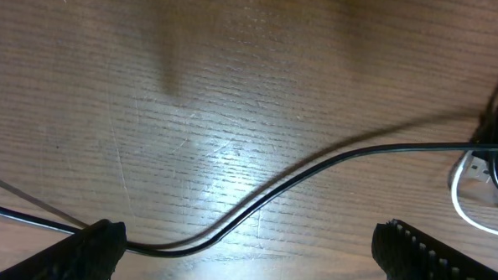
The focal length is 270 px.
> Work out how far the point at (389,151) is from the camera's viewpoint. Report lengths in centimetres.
16.5 centimetres
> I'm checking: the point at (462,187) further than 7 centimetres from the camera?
Yes
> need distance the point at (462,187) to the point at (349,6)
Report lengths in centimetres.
14.6 centimetres
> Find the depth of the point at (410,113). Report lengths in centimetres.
15.5 centimetres
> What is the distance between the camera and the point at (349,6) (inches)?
5.1 inches
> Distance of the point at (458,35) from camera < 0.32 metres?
Yes
